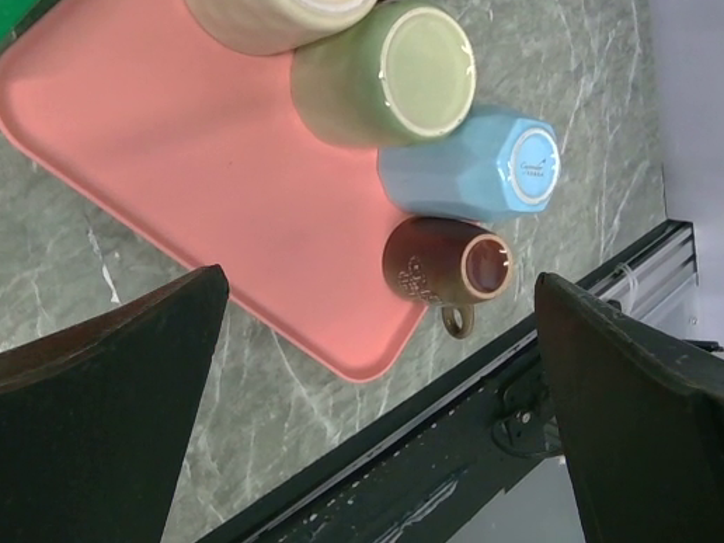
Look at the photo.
(1) Suppose the pink plastic tray at pixel column 171, row 128 gets bumped rightward in the photo. Does that move it toward the centre?
Solution: Yes.
(2) Pulling the pink plastic tray at pixel column 171, row 128 toward the side edge of the photo it's closest to: left or right?
Solution: Left.
